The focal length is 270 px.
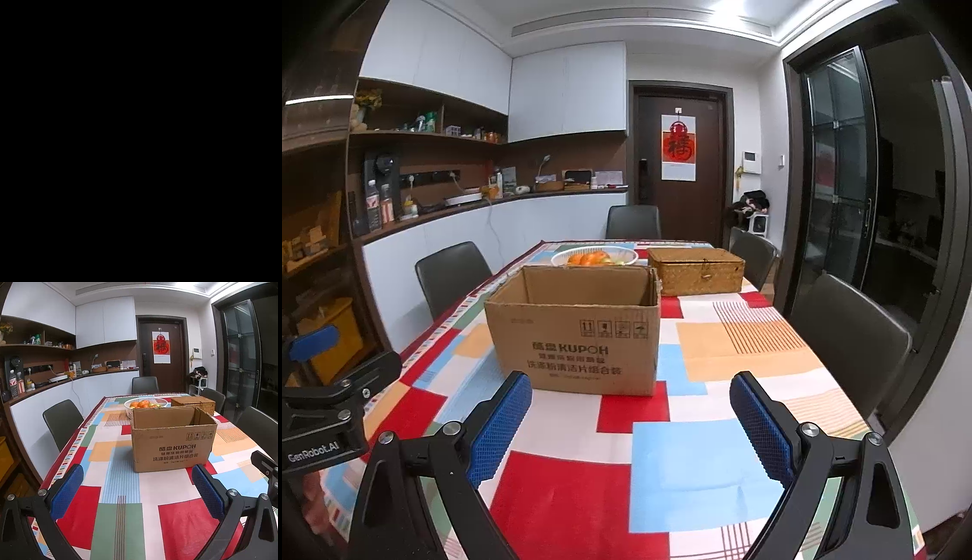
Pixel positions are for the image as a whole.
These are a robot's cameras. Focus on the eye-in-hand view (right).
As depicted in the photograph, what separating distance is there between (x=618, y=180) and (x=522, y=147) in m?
1.003

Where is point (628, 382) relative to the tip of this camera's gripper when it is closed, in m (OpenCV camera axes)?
(-0.005, 0.081, 0.224)

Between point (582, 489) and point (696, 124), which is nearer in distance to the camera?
point (582, 489)

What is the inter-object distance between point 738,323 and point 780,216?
5.747ft

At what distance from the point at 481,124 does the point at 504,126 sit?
0.224 metres

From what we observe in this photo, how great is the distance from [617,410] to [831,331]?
1.727 ft

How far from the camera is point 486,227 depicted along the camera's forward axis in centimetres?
152.9

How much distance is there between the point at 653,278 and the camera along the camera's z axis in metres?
0.403

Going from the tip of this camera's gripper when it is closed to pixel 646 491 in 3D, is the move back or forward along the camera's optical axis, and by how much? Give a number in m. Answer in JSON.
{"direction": "forward", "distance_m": 0.099}

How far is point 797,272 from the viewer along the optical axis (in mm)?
1808

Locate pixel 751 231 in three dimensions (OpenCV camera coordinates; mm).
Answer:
(1026, -565, 2060)

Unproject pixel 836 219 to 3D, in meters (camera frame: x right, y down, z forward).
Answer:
(1.285, -0.487, 1.247)

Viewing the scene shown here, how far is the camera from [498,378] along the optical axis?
1.277 feet

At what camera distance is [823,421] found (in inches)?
11.11

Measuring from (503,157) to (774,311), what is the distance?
259.4 cm

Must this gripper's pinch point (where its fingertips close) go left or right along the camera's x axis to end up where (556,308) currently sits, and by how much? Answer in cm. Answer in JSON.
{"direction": "left", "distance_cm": 9.0}

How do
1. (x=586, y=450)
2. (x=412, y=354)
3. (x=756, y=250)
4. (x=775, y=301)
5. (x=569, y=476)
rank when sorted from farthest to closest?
(x=775, y=301)
(x=756, y=250)
(x=412, y=354)
(x=586, y=450)
(x=569, y=476)

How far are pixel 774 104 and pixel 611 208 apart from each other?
1695mm

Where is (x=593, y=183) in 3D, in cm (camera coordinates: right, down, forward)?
(-33.3, -98.8, 217.0)

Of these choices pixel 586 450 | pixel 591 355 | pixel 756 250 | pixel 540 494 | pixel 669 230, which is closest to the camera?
pixel 540 494

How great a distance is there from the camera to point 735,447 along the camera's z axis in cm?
27.4

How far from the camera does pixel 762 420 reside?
0.078m

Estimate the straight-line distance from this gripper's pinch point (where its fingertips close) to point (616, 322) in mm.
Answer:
181

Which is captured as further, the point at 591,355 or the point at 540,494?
the point at 591,355

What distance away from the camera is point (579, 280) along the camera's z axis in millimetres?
444

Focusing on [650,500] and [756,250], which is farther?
[756,250]

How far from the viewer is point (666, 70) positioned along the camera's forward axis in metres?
1.765
